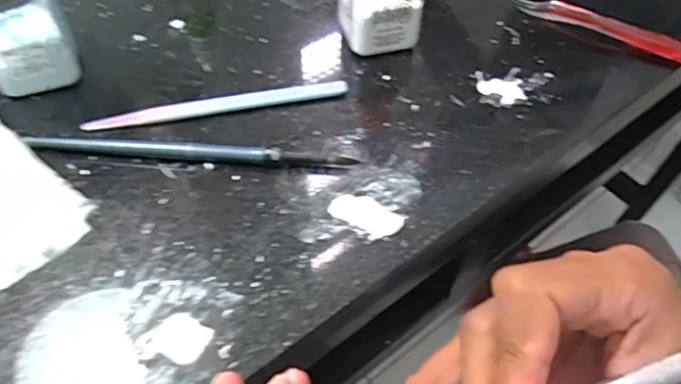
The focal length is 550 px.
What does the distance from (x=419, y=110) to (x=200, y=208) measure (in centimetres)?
12.9

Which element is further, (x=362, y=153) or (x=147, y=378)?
(x=362, y=153)

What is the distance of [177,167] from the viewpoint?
27.8 centimetres

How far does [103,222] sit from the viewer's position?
258 mm

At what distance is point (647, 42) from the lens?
36.4 cm

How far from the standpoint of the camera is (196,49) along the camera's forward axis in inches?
13.02

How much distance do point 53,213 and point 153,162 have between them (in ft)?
0.168

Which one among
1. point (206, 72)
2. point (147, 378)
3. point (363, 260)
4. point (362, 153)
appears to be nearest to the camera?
point (147, 378)

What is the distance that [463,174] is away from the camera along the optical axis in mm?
280

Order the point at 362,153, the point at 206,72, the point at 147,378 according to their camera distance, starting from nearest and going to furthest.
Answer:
the point at 147,378 → the point at 362,153 → the point at 206,72

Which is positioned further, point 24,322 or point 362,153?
point 362,153

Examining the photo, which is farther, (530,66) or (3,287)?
(530,66)

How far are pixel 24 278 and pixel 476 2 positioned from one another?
1.004ft

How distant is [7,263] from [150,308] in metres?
0.070

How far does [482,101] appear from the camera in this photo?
0.310 metres

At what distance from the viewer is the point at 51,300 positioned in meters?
0.235

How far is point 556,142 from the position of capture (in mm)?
294

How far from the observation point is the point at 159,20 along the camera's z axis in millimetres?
343

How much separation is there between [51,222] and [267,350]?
0.396 ft

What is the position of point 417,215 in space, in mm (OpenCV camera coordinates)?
(37, 11, 265)

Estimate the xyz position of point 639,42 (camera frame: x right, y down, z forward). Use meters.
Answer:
(0.199, -0.099, 0.366)

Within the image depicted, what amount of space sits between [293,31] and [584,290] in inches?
9.45

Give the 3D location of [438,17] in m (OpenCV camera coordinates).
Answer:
(0.062, -0.111, 0.349)
